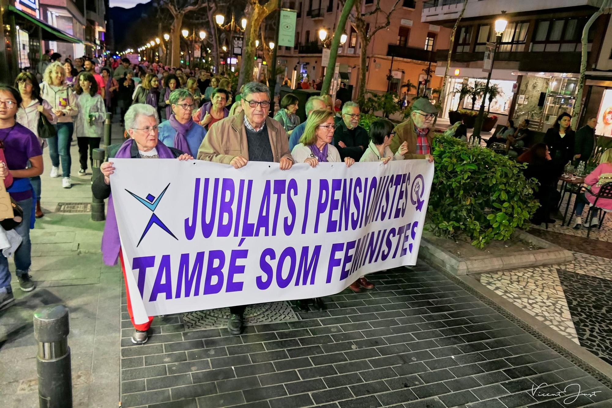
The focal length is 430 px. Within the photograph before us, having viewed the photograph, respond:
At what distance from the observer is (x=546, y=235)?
25.7ft

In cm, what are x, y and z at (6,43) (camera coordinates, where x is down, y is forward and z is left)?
(-380, 1023, 709)

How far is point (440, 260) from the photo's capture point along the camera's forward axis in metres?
6.02

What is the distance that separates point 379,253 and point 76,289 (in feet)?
10.1

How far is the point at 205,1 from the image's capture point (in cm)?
4034

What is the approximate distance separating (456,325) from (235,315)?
88.9 inches

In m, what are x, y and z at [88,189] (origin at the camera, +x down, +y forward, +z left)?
(-0.24, 7.30, 3.67)

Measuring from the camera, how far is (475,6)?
3053 centimetres

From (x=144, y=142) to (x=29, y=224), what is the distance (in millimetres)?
1633

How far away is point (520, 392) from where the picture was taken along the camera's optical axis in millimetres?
3520

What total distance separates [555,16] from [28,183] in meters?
30.7

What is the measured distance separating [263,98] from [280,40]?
10.2 meters

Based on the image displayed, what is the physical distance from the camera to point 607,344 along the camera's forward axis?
4.45m

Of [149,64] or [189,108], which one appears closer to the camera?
[189,108]

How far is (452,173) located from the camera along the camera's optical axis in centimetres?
631

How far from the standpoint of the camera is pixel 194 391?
310cm

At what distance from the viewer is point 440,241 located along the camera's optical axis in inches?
253

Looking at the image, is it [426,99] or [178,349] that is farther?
[426,99]

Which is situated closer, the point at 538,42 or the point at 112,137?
the point at 112,137

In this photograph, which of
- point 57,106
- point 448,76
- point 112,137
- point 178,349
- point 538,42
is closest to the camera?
point 178,349

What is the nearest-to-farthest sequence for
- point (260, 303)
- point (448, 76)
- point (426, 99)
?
point (260, 303) < point (426, 99) < point (448, 76)

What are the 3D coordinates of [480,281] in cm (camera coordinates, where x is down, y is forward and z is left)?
(101, 562, -228)

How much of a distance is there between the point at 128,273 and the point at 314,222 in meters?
1.57
